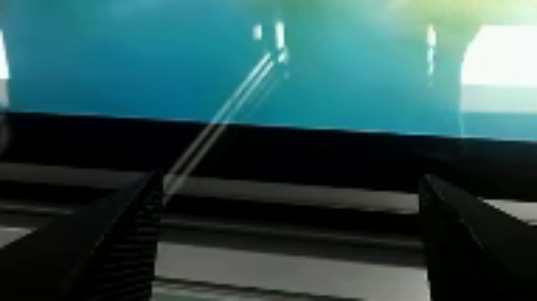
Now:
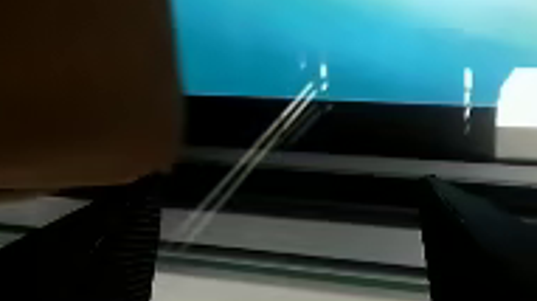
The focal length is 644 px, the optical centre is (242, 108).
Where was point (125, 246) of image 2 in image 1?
on the gripper
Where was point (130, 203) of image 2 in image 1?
on the gripper
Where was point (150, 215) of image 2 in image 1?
on the gripper
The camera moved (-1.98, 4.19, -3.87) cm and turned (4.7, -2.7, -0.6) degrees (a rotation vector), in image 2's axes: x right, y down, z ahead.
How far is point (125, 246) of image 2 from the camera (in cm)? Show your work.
Same point in image 1: it moves with the camera, so can't triangulate
Depth ≈ 15.0 cm
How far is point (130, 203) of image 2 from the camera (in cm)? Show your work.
Same point in image 1: it moves with the camera, so can't triangulate
Depth ≈ 15.2 cm
